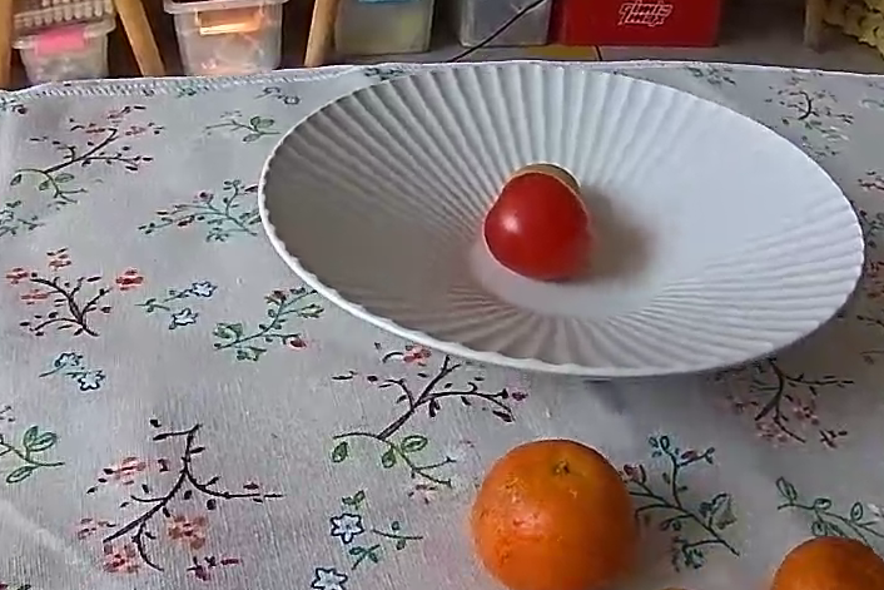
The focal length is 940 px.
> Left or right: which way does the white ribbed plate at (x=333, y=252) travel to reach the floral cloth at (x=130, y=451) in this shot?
left
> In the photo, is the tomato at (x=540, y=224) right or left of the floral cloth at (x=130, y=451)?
right
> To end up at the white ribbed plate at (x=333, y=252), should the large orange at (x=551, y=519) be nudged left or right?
left
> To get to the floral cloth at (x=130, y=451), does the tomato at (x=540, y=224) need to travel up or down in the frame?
down
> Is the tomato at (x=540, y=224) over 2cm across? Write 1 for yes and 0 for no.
1
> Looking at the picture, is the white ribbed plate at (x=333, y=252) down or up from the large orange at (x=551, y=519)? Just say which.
up
